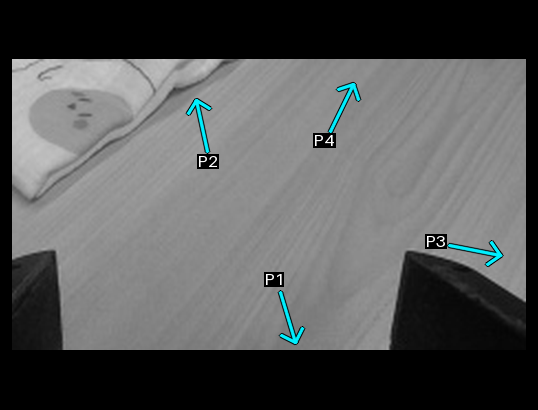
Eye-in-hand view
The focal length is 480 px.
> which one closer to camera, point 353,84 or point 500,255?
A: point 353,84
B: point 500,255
B
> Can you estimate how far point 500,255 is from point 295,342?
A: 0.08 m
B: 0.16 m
A
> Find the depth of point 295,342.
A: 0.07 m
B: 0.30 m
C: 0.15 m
C
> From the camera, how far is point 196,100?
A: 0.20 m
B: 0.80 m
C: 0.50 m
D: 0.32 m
A
